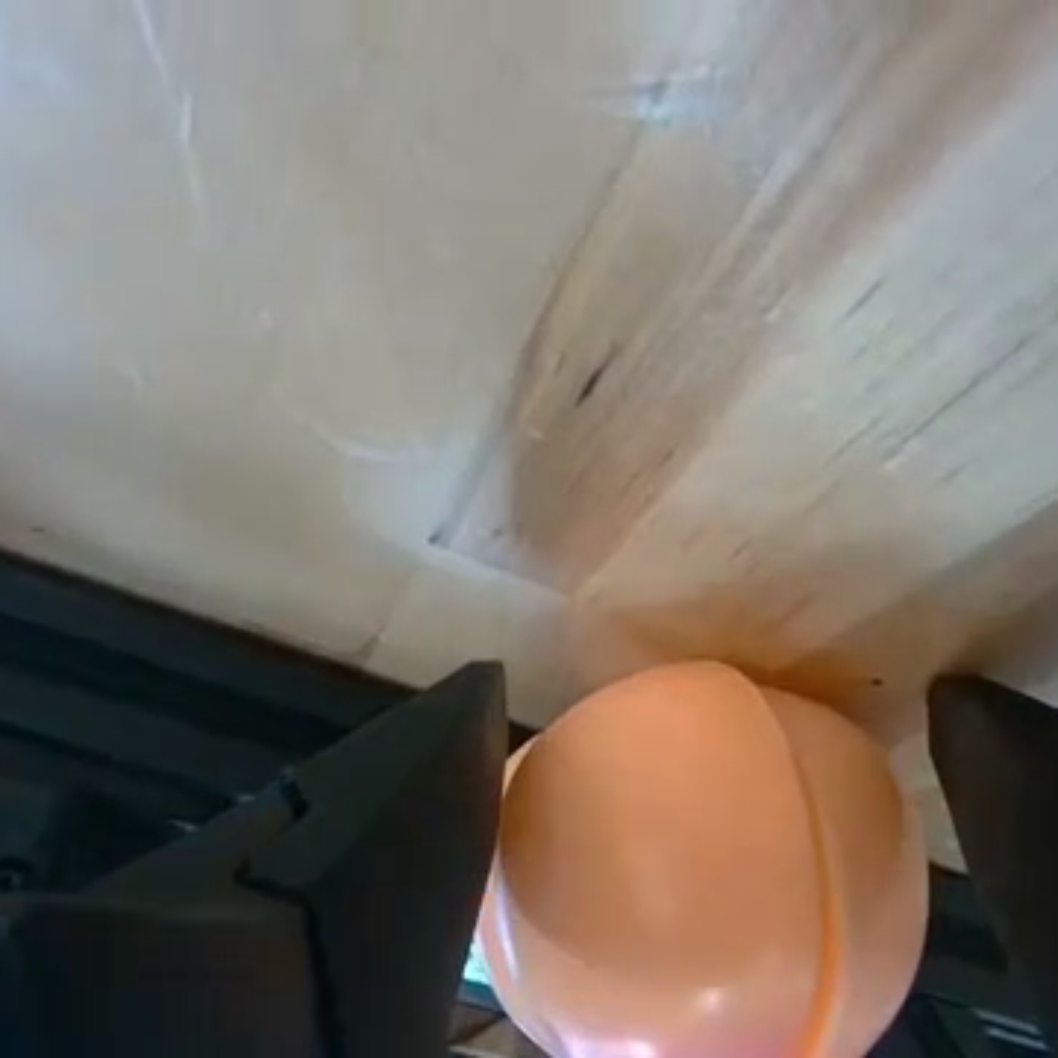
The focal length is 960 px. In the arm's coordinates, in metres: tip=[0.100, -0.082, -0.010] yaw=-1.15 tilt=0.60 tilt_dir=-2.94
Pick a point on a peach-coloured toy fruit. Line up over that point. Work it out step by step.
Peach-coloured toy fruit: pixel (706, 880)
Spot straight below the gripper: (727, 705)
Offset right in the image ~ -0.001 m
Offset up in the image ~ -0.002 m
Image right, in the arm's axes = (cos(yaw), sin(yaw)) = (cos(-1.15), sin(-1.15)) = (0.408, -0.913)
Image up, in the arm's axes = (-sin(yaw), cos(yaw)) = (0.913, 0.408)
Move = offset right * image right + offset up * image up = -0.001 * (0.408, -0.913) + (-0.002) * (0.913, 0.408) = (-0.002, 0.000) m
Goal = tip + move = (0.100, -0.082) + (-0.002, 0.000) = (0.098, -0.082) m
Distance to move = sqrt((-0.002)**2 + 0.000**2) = 0.002 m
Lined up already (within 0.02 m)? 0.002 < 0.02, so yes
